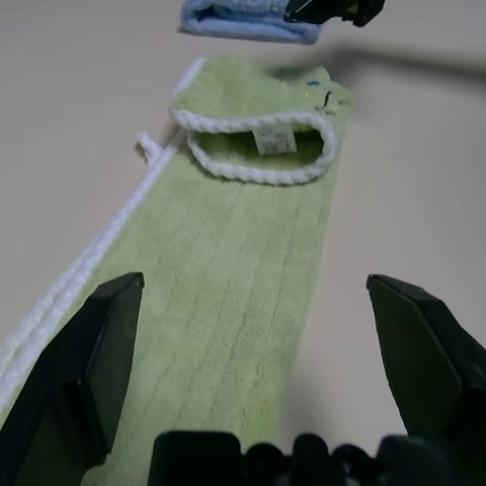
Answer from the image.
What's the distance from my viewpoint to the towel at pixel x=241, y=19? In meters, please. 0.478 m.
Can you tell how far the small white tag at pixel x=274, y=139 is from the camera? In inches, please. 10.8 in.
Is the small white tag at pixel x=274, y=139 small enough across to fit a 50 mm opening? Yes.
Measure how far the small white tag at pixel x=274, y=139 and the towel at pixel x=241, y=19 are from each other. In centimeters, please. 28.5 cm.
